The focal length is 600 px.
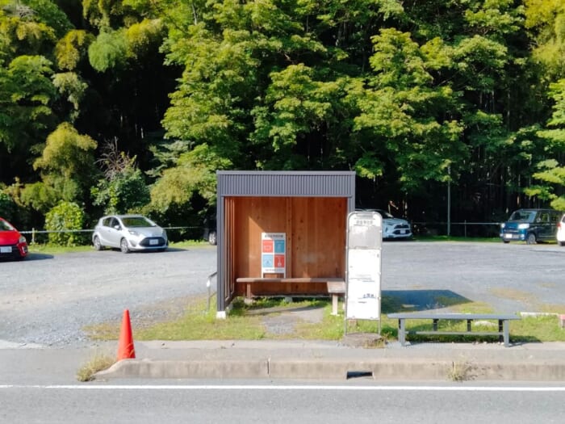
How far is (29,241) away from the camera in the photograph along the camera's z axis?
2803cm

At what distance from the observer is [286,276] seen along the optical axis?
1258 centimetres

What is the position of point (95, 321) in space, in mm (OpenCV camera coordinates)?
(-3398, 1981, 10914)

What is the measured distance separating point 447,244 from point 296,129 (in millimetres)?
8749

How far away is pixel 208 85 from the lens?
28.8 m

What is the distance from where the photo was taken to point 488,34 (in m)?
32.2

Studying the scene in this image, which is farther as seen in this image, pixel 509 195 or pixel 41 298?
pixel 509 195

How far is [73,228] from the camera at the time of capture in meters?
27.6

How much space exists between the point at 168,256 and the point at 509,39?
2476cm

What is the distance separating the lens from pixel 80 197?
30047 mm

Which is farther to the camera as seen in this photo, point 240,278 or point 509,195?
point 509,195

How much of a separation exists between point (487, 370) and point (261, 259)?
5.97 meters

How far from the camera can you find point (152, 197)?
29.1 meters

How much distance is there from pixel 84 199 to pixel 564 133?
80.8ft

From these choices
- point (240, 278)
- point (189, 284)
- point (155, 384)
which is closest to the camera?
point (155, 384)

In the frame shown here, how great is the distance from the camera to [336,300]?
11.2 m

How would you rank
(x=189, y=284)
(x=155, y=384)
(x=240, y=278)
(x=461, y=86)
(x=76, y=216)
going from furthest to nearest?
(x=461, y=86)
(x=76, y=216)
(x=189, y=284)
(x=240, y=278)
(x=155, y=384)

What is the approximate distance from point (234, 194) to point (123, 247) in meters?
14.3

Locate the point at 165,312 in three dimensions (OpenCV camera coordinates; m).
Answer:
(-2.26, 1.94, 11.54)

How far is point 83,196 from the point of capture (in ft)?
100

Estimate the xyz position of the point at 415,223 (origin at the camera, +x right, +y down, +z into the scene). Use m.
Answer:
(8.12, 0.69, 36.69)

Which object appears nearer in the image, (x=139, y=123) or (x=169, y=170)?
(x=169, y=170)

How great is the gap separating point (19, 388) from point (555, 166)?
3099 centimetres
